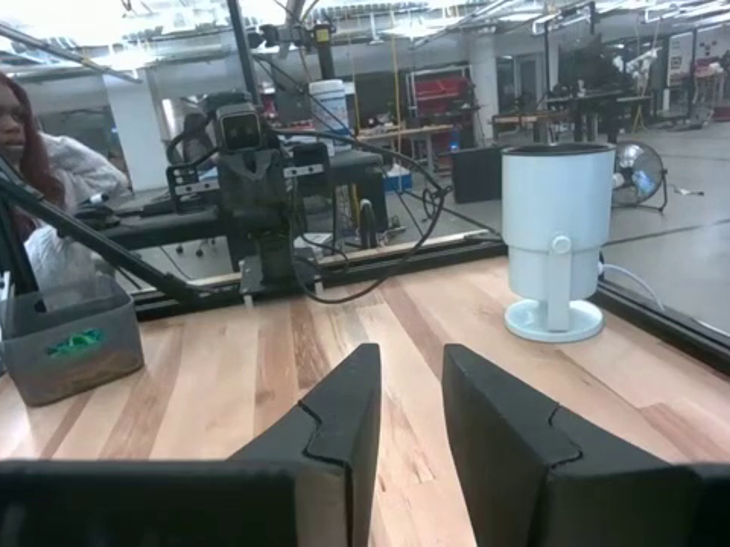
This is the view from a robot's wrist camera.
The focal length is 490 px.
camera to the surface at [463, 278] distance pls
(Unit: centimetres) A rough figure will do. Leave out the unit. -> 73
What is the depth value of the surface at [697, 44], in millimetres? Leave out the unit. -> 4213
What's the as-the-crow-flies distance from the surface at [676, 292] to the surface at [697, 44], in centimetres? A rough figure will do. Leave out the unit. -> 279
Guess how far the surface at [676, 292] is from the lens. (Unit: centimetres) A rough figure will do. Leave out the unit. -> 274
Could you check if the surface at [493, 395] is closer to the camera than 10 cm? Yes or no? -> yes
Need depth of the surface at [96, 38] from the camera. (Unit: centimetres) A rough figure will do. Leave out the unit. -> 410
